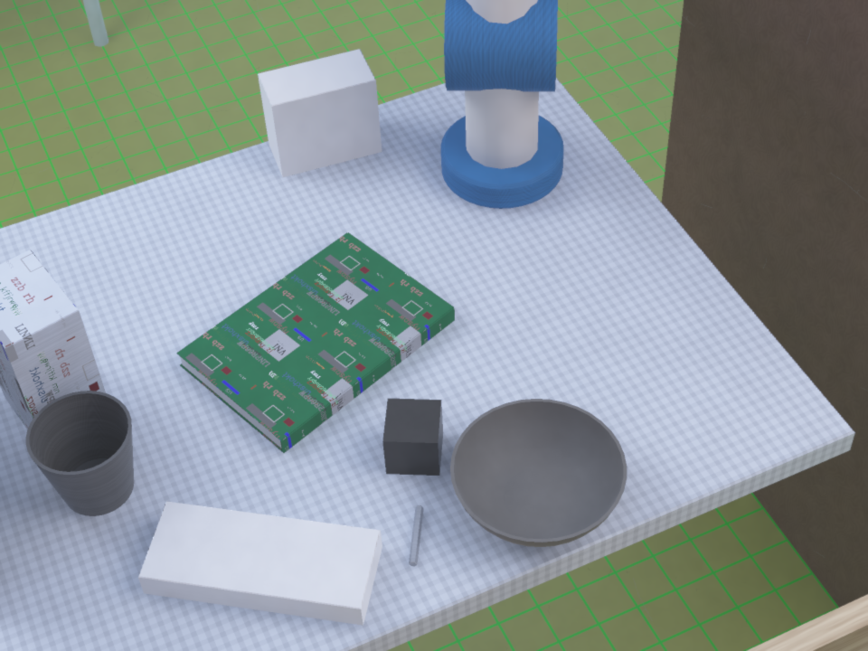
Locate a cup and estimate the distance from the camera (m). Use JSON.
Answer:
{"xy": [84, 445], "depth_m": 1.295}

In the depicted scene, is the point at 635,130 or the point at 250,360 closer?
the point at 250,360

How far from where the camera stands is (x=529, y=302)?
4.663 ft

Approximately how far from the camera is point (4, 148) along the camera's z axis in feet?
8.502

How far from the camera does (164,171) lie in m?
2.536

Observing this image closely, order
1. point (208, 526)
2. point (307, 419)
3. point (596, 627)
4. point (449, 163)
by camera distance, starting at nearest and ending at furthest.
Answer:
point (208, 526)
point (307, 419)
point (449, 163)
point (596, 627)

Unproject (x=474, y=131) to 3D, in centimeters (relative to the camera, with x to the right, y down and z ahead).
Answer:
(4.1, -19.8, 148.0)

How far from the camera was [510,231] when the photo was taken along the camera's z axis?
4.882 feet

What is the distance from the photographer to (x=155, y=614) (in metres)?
1.205

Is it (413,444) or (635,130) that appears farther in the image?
(635,130)

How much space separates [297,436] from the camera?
131.2 centimetres

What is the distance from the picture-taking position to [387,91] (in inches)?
104.62

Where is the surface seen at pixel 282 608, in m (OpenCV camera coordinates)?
(-0.125, 0.233, 1.194)

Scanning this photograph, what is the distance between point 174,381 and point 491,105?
0.412 meters

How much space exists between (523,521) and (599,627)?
716mm

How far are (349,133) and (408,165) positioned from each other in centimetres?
7.3

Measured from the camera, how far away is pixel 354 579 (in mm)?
1189

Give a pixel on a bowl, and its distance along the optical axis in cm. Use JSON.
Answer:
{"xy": [538, 472], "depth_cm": 128.1}

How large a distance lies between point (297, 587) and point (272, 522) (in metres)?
0.069
